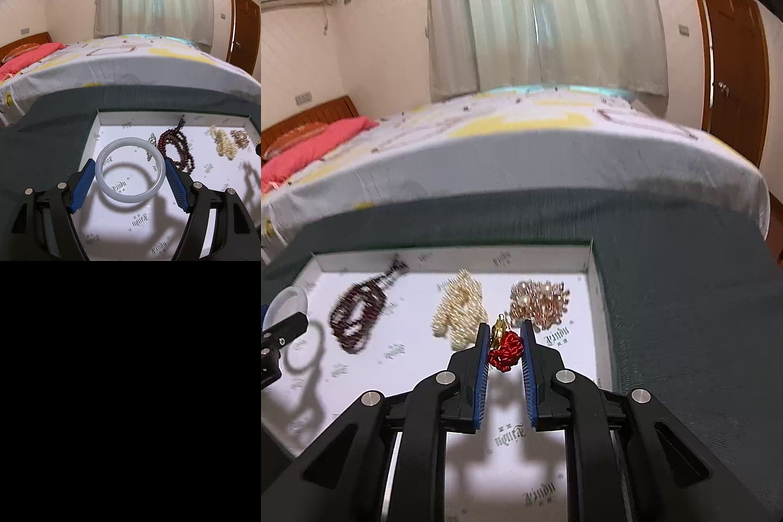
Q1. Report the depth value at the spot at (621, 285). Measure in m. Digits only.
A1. 0.205

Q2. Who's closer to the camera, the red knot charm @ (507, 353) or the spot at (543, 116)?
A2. red knot charm @ (507, 353)

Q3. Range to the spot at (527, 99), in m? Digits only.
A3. 0.836

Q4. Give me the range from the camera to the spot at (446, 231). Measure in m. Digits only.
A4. 0.299

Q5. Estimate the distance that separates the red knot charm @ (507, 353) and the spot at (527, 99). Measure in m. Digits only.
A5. 1.005

